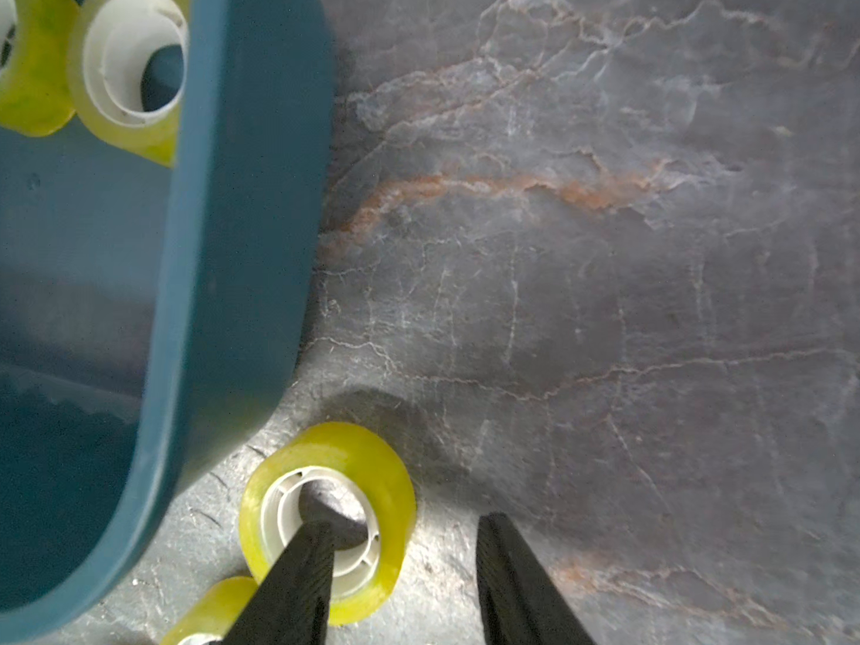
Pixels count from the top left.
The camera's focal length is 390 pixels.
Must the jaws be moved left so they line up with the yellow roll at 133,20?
yes
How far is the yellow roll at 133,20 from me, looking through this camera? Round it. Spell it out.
eleven centimetres
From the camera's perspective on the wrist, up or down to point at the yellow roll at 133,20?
up
